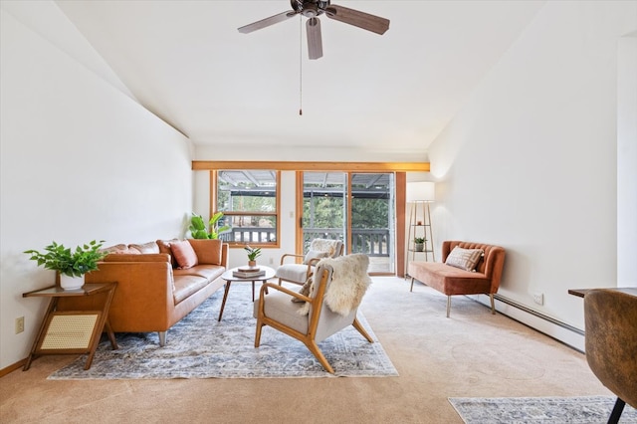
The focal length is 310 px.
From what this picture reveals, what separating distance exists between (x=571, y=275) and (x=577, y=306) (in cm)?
26

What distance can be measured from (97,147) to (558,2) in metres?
4.67

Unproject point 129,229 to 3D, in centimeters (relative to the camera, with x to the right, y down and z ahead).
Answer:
(-230, 21, 375)

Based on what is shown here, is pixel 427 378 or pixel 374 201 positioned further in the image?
pixel 374 201

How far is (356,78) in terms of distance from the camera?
400cm

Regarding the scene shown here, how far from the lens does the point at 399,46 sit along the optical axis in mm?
3479

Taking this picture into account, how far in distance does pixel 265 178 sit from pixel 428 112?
3172 millimetres

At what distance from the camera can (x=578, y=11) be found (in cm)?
262

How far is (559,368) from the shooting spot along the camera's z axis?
2309mm

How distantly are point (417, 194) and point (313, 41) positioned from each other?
3.43m

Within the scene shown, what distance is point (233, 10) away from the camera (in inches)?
119

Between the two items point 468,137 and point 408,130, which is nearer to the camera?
point 468,137

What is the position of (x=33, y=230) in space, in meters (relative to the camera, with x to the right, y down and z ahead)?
(-2.26, 0.15, 2.43)

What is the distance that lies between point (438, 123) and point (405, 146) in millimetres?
823

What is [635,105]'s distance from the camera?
2260mm

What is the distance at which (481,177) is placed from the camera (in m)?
4.16

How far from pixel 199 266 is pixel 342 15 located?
3.59 meters

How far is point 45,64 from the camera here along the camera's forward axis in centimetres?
254

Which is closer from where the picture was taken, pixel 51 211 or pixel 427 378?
pixel 427 378

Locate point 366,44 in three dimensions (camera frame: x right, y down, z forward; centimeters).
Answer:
(54, -189, 346)

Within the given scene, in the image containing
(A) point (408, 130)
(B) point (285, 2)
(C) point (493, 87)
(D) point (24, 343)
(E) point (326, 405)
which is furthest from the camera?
(A) point (408, 130)

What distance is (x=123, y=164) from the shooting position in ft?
12.0

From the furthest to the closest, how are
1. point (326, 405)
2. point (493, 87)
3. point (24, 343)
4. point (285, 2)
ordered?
1. point (493, 87)
2. point (285, 2)
3. point (24, 343)
4. point (326, 405)
